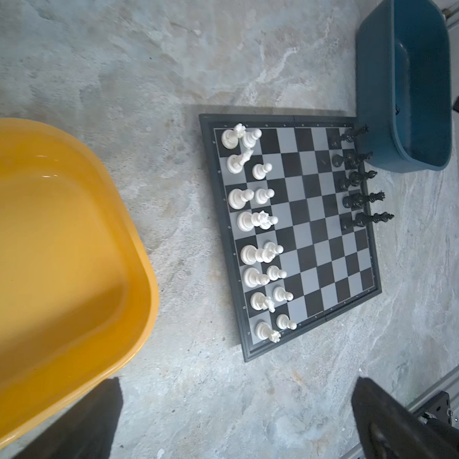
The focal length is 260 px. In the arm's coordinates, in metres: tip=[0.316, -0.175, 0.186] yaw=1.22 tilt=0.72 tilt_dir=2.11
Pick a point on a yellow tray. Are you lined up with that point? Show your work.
Yellow tray: pixel (2, 258)
Where the gripper would land if lowered vertically: (144, 313)
Error right in the image ≈ -0.106 m
Error up in the image ≈ 0.048 m
Image right, in the arm's axes = (cos(yaw), sin(yaw)) = (cos(1.22), sin(1.22)) = (0.344, 0.939)
Image up, in the arm's axes = (-sin(yaw), cos(yaw)) = (-0.939, 0.344)
Move = error right * image right + error up * image up = -0.106 * (0.344, 0.939) + 0.048 * (-0.939, 0.344) = (-0.082, -0.083) m
Target = tip + move = (0.316, -0.175) + (-0.082, -0.083) = (0.234, -0.258) m
Length of the move = sqrt((-0.082)^2 + (-0.083)^2) = 0.117 m
Lined up (within 0.02 m)? 0.117 >= 0.02, so no
